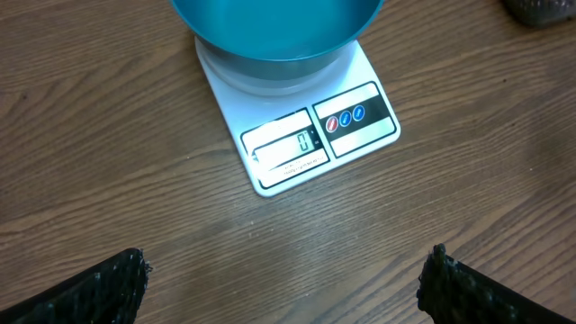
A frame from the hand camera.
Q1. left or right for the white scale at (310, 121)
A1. right

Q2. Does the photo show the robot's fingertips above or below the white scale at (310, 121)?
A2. below

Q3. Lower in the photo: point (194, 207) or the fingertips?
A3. the fingertips

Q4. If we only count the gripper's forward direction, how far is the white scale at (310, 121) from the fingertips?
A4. 7.5 inches

